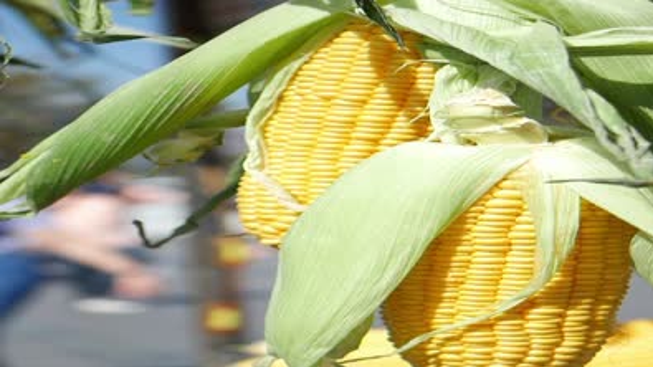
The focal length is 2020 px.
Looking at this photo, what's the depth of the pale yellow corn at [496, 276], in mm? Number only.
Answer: 443
